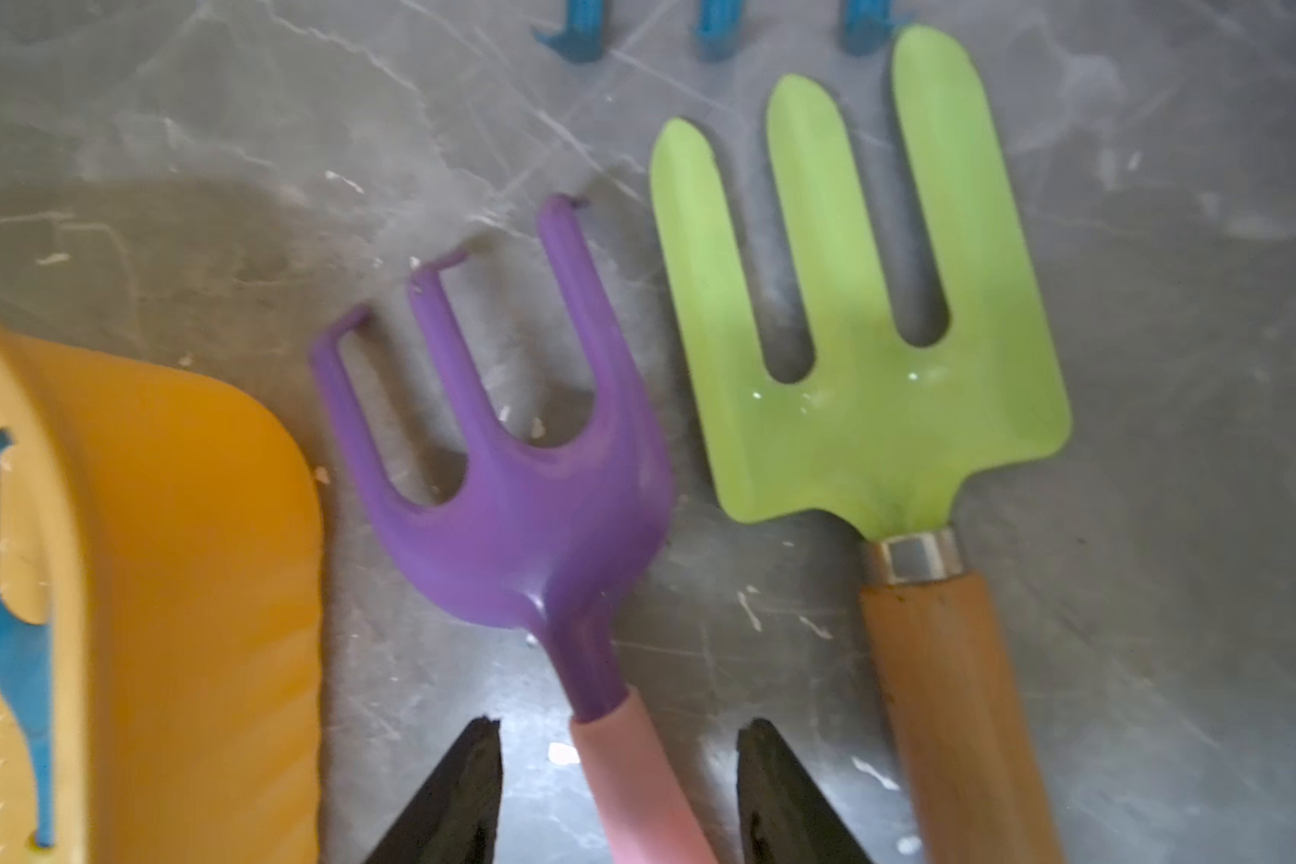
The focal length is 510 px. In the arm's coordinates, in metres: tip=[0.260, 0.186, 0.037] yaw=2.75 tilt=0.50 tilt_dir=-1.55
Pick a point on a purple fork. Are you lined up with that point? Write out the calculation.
Purple fork: pixel (531, 552)
Spot straight below the gripper: (623, 703)
Gap right in the picture ≈ -0.018 m
Gap up in the picture ≈ 0.031 m
Picture right, in the arm's axes = (cos(yaw), sin(yaw)) = (cos(2.75), sin(2.75)) = (-0.924, 0.382)
Picture up, in the arm's axes = (-sin(yaw), cos(yaw)) = (-0.382, -0.924)
Move = gap right · picture right + gap up · picture up = -0.018 · (-0.924, 0.382) + 0.031 · (-0.382, -0.924) = (0.005, -0.036) m
Goal = tip + move = (0.260, 0.186) + (0.005, -0.036) = (0.265, 0.150) m
Length of the move = √(0.005² + (-0.036)²) = 0.036 m
Lined up (within 0.02 m)? 0.036 ≥ 0.02, so no
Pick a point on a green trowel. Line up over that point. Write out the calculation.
Green trowel: pixel (864, 442)
Spot straight below the gripper: (623, 703)
Gap right in the picture ≈ 0.051 m
Gap up in the picture ≈ 0.054 m
Picture right, in the arm's axes = (cos(yaw), sin(yaw)) = (cos(2.75), sin(2.75)) = (-0.924, 0.382)
Picture up, in the arm's axes = (-sin(yaw), cos(yaw)) = (-0.382, -0.924)
Move = gap right · picture right + gap up · picture up = 0.051 · (-0.924, 0.382) + 0.054 · (-0.382, -0.924) = (-0.068, -0.030) m
Goal = tip + move = (0.260, 0.186) + (-0.068, -0.030) = (0.192, 0.156) m
Length of the move = √((-0.068)² + (-0.030)²) = 0.074 m
Lined up already (within 0.02 m)? 0.074 ≥ 0.02, so no
